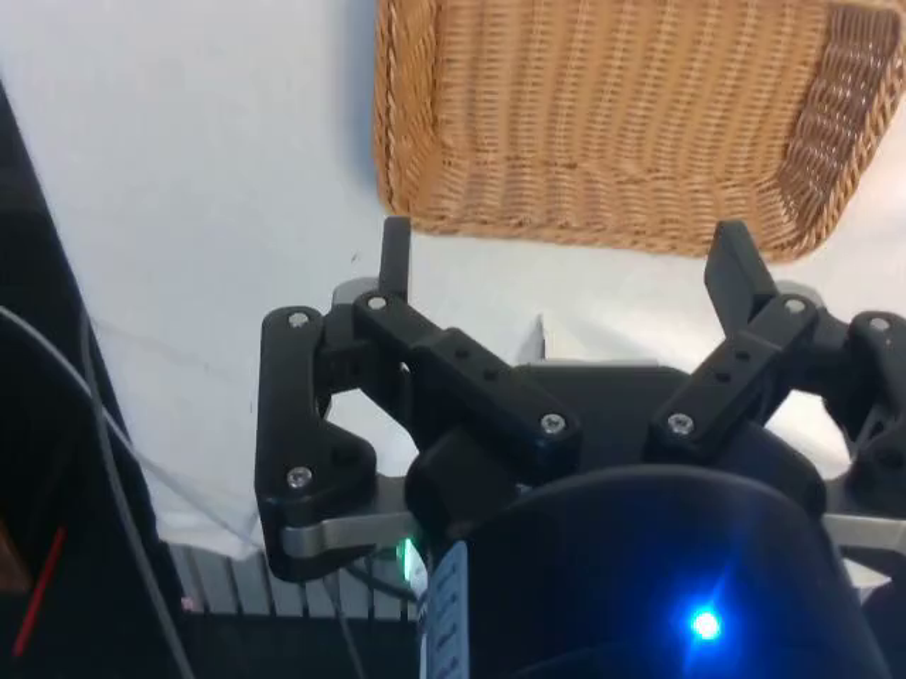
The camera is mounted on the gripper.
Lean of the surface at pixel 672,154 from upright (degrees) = 89 degrees
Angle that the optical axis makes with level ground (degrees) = 45 degrees
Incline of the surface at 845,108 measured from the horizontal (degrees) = 72 degrees
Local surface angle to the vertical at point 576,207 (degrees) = 22 degrees
